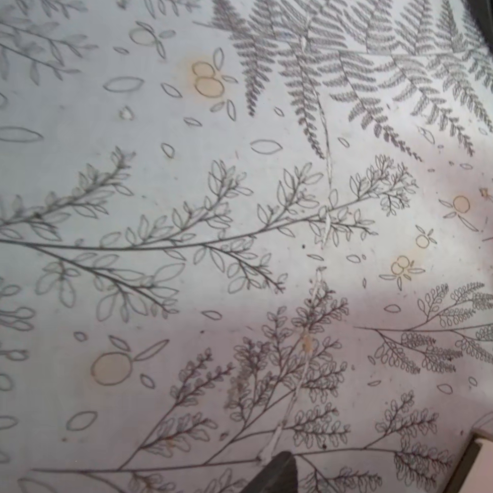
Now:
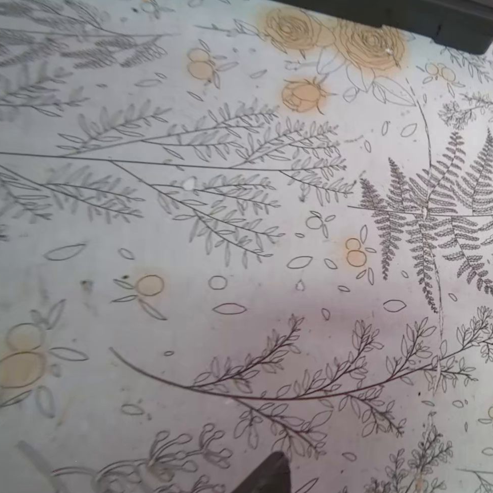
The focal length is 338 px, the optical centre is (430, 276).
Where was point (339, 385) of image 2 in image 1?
[192, 234]
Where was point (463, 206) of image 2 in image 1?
[354, 40]
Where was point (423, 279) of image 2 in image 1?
[304, 119]
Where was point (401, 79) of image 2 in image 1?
out of view
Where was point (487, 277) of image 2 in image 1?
[386, 124]
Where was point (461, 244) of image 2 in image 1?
[353, 84]
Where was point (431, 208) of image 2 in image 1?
[311, 38]
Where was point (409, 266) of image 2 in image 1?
[284, 102]
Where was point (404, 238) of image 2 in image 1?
[276, 69]
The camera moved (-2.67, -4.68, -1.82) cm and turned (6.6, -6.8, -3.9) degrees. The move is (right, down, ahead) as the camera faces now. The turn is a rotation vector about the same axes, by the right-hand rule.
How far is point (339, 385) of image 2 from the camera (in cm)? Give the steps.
Match in image 1: (192, 234)
Lens distortion: small, but non-square pixels can throw off triangulation
Depth: about 14.0 cm
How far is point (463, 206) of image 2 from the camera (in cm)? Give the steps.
Match in image 1: (354, 40)
Lens distortion: small, but non-square pixels can throw off triangulation
Depth: about 18.3 cm
